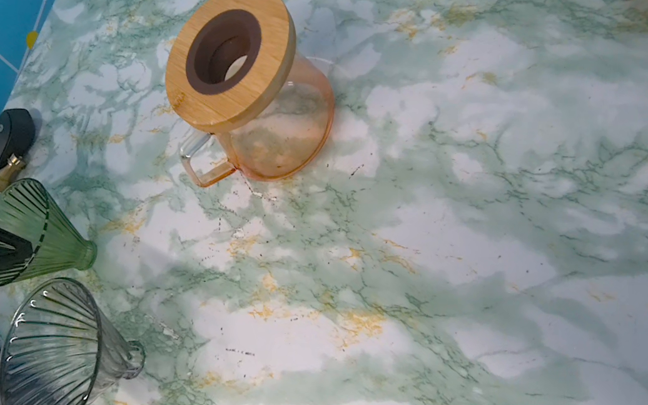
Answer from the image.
Tell me the depth offset from point (485, 366) to point (244, 275). In cm, please. 8.5
How far is it from point (321, 44) over to point (173, 274)? In cm, please. 23.8
Which is nearer to us in this shot, point (321, 44) or point (359, 203)? point (359, 203)
